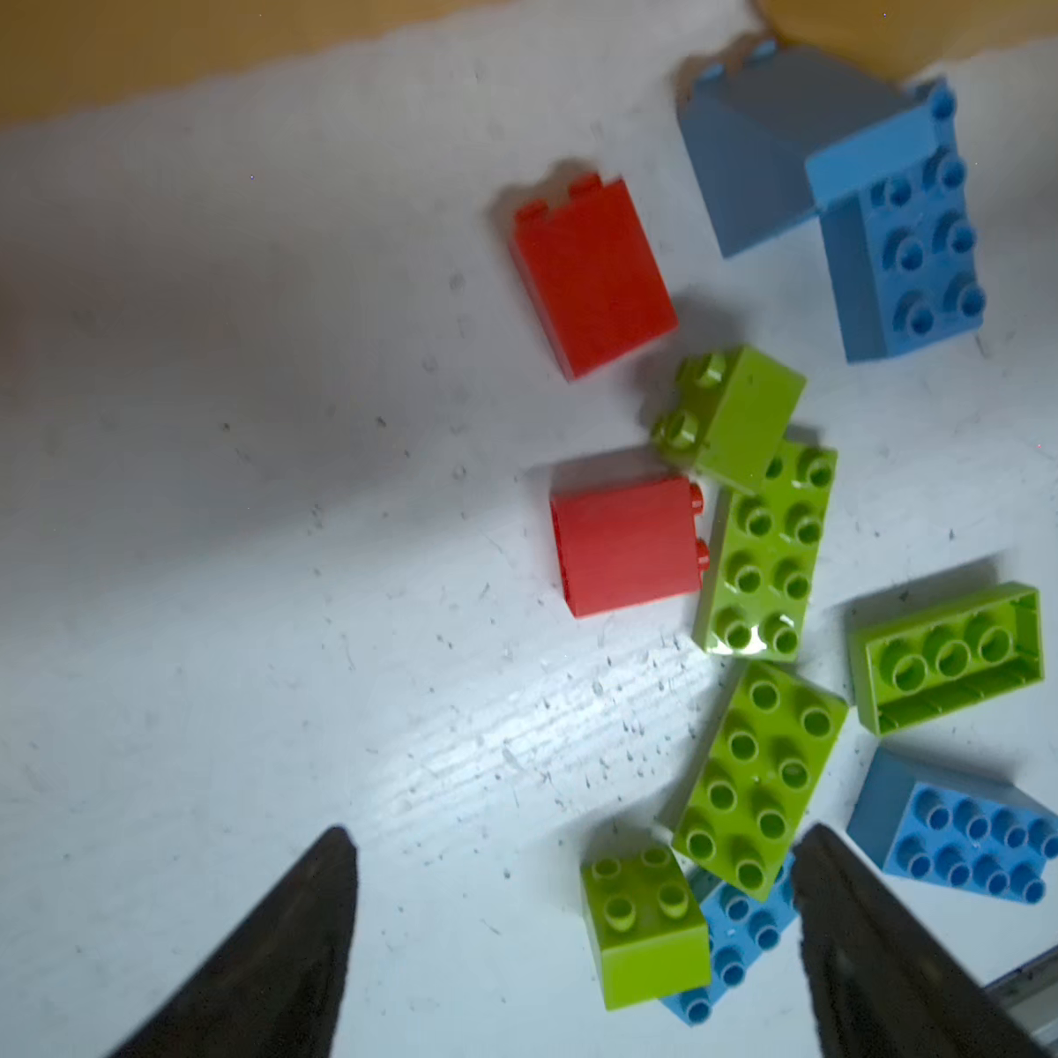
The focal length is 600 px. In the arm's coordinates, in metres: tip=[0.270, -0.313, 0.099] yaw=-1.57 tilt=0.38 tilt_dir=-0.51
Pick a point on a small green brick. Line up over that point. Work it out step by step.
Small green brick: at (644, 924)
Going straight down, the gripper lands at: (509, 656)
Offset right in the image ~ 0.035 m
Offset up in the image ~ -0.068 m
Image right, in the arm's axes = (cos(yaw), sin(yaw)) = (cos(-1.57), sin(-1.57)) = (0.001, -1.000)
Image up, in the arm's axes = (-sin(yaw), cos(yaw)) = (1.000, 0.001)
Move = offset right * image right + offset up * image up = 0.035 * (0.001, -1.000) + (-0.068) * (1.000, 0.001) = (-0.068, -0.035) m
Goal = tip + move = (0.270, -0.313) + (-0.068, -0.035) = (0.202, -0.348) m
Length of the move = sqrt((-0.068)**2 + (-0.035)**2) = 0.076 m
Lined up already (within 0.02 m)? 0.076 >= 0.02, so no
